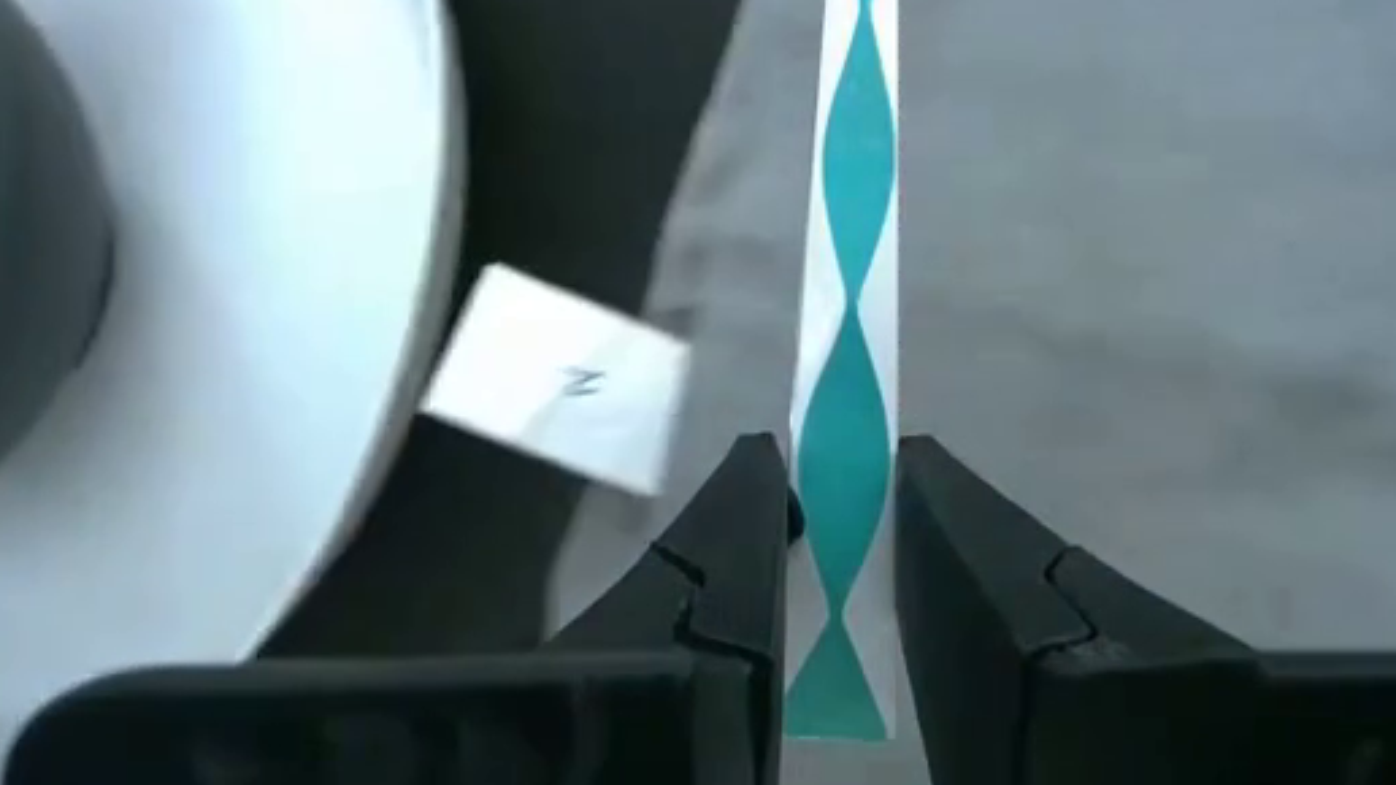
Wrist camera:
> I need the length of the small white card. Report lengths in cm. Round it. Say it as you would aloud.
four centimetres
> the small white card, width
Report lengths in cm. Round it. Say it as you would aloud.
three centimetres
